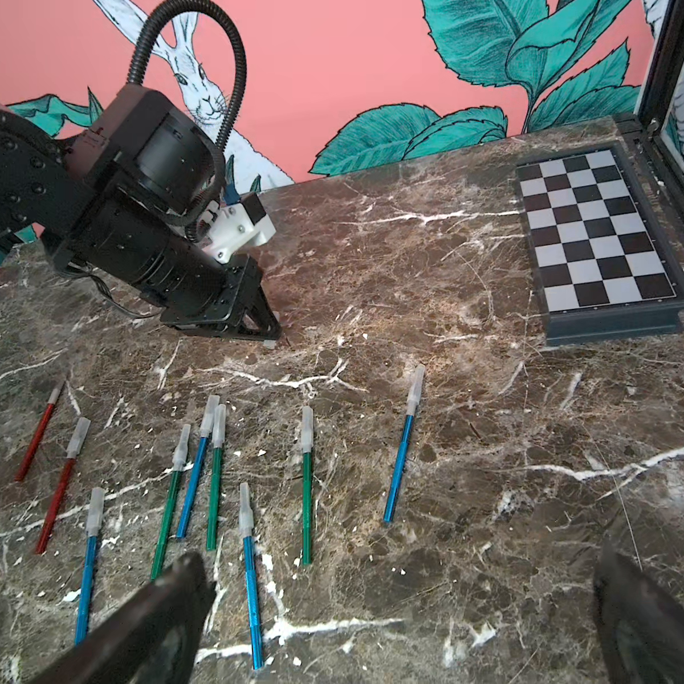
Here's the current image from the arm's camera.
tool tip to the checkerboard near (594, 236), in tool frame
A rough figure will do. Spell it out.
Right twenty-one centimetres; up one centimetre; forward thirty-five centimetres.
